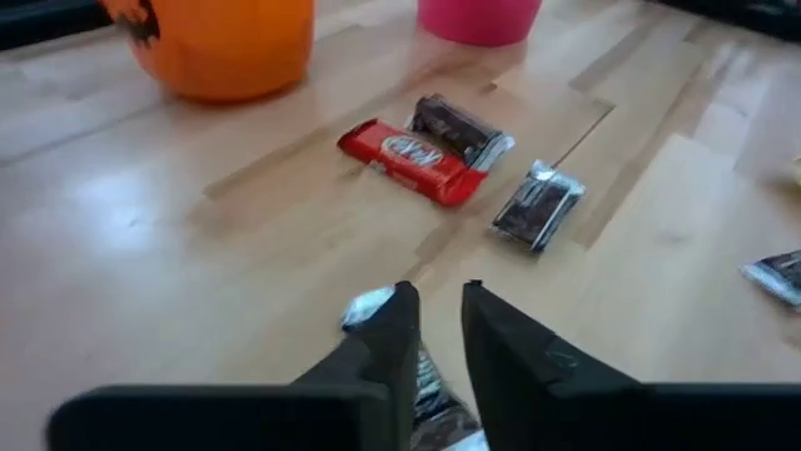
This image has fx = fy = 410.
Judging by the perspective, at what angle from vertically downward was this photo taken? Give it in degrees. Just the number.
43
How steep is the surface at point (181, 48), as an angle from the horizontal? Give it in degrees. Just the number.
79
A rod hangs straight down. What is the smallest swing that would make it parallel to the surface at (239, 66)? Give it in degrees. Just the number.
12
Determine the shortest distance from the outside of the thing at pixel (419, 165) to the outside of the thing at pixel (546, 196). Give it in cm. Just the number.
2
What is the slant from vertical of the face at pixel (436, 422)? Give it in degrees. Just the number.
70
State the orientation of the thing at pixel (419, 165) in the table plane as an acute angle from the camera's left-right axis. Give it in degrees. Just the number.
36
